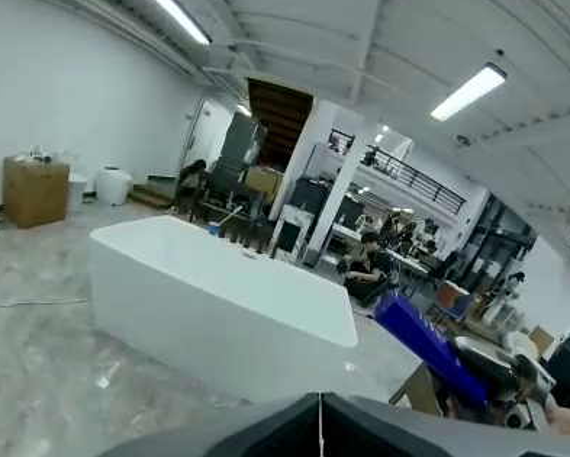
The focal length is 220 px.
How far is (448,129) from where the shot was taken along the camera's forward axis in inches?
107.05

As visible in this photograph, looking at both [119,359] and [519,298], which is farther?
[519,298]

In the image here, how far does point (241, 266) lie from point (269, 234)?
7.533ft

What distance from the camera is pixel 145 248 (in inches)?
53.23

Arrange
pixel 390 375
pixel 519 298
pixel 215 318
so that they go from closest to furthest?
pixel 215 318 < pixel 390 375 < pixel 519 298

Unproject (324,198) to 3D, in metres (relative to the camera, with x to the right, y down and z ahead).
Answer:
(0.659, -0.535, 3.795)

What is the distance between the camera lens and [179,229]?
1.565 m

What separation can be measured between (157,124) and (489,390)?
203.34 inches

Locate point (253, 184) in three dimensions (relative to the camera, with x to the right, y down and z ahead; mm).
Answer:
(-524, -720, 3714)

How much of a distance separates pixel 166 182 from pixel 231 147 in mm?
1847

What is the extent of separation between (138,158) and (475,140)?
5476mm

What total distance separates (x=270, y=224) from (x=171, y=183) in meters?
2.604

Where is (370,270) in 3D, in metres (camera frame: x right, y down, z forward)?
(1.093, 0.512, 2.632)

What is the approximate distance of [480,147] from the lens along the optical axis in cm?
232.0

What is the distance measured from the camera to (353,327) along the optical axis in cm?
97.6

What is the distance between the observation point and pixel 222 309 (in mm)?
865

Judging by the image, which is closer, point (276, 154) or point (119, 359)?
point (119, 359)

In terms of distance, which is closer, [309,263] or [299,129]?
[309,263]

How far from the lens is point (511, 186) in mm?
2753

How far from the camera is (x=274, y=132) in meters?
4.777

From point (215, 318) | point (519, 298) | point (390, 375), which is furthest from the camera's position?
point (519, 298)

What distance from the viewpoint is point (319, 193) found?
3771 mm

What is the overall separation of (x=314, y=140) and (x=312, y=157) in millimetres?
482
